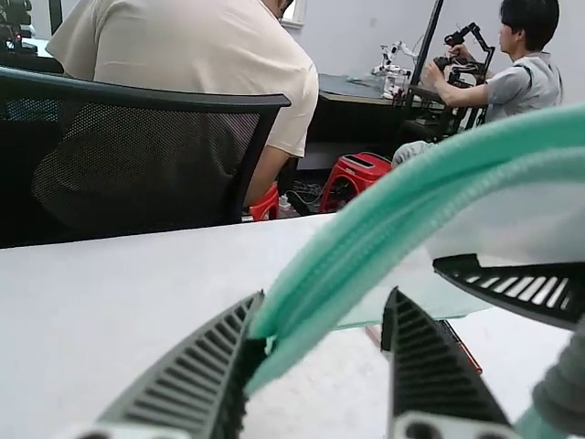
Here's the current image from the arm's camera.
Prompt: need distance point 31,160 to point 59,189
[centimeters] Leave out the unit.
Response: 6.3

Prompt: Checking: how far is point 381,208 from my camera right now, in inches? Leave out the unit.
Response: 4.2

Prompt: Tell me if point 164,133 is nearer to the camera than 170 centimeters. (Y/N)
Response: Y

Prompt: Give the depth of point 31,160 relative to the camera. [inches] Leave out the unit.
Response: 25.5

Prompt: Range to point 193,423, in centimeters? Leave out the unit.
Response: 8.3

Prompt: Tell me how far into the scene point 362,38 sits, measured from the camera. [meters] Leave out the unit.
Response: 3.030

